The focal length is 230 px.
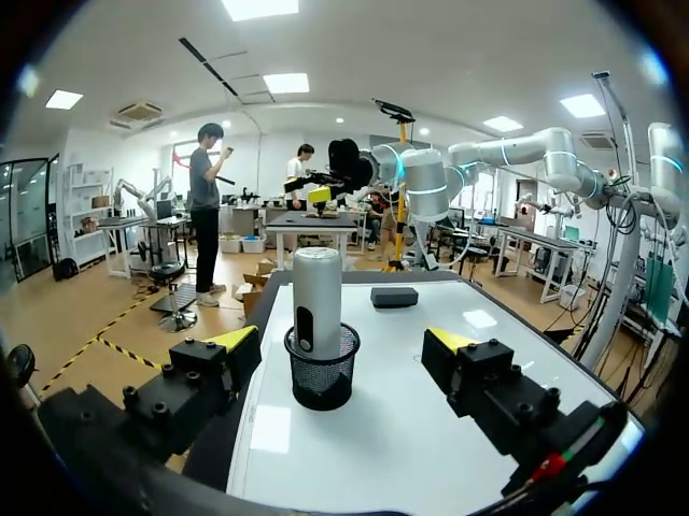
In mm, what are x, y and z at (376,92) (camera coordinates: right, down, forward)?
(493, -2442, 2875)

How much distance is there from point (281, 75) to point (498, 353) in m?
3.315

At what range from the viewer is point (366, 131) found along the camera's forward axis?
4788mm

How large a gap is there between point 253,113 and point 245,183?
183.7 cm

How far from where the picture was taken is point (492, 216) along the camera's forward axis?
151.26 inches

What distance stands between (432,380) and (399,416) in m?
0.089

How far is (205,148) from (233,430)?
7.441 feet

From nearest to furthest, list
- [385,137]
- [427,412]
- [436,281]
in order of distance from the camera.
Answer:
[427,412], [436,281], [385,137]

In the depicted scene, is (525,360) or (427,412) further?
(525,360)

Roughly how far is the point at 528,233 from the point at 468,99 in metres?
2.283

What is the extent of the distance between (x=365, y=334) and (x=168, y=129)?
535.7cm

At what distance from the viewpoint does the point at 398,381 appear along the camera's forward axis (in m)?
0.290

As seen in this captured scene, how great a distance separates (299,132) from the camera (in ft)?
15.446

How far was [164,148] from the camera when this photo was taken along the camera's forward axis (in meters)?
4.059

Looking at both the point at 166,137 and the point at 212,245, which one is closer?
the point at 212,245

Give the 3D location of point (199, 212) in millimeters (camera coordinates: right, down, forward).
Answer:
(-1334, -357, 1777)

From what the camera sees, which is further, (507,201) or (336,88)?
(507,201)

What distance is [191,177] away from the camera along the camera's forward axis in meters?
1.667

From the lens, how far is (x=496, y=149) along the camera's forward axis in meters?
0.584

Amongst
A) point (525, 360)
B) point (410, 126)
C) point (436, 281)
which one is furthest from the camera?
point (410, 126)

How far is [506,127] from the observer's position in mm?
3030

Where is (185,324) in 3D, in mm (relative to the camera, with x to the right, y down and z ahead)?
(-1326, 614, 1495)

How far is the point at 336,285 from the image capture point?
0.735 feet
